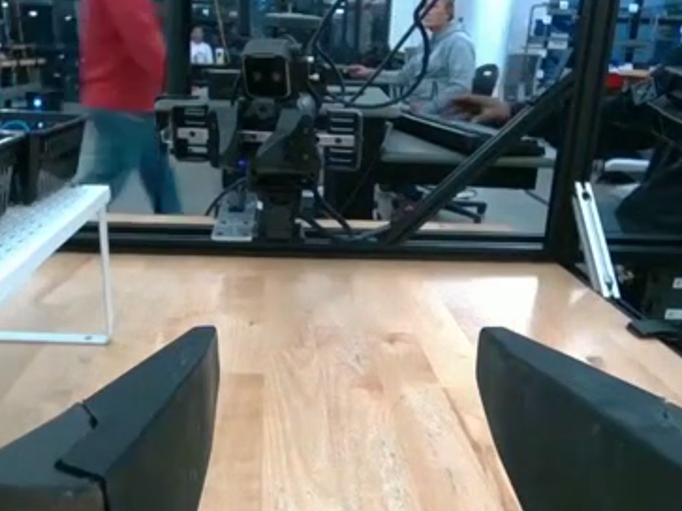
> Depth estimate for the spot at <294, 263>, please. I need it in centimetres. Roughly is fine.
about 73 centimetres
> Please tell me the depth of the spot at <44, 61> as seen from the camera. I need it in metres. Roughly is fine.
about 4.40 metres
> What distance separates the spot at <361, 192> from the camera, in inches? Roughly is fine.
about 45 inches
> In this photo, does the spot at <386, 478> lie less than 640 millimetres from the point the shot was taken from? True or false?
true
